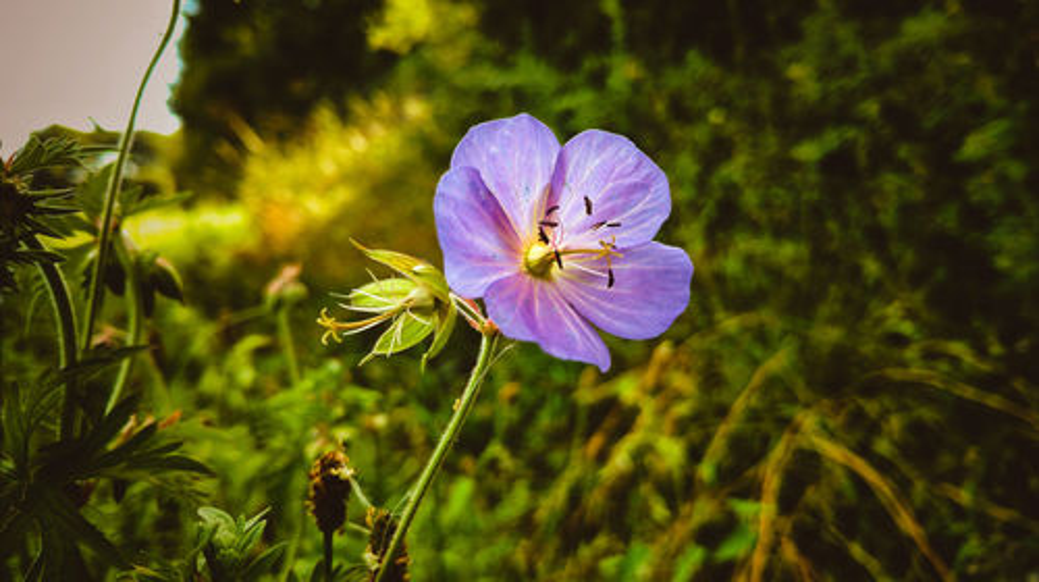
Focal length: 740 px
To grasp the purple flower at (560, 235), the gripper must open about 4 centimetres.
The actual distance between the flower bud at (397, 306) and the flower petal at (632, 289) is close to 3 centimetres.
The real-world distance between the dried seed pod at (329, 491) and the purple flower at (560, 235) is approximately 5 centimetres.
